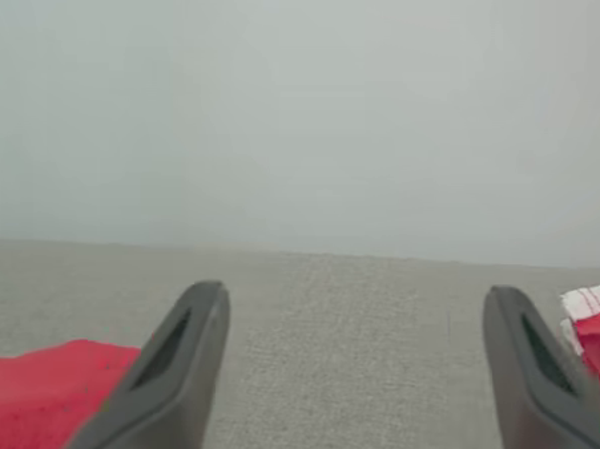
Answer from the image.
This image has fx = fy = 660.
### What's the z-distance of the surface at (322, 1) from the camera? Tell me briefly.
Depth: 24.7 in.

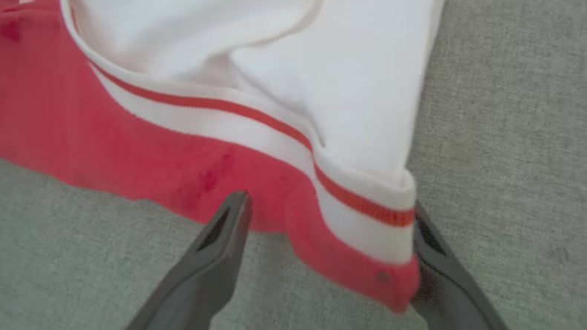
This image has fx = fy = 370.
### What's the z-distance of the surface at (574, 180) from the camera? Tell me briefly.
Depth: 4.6 in.

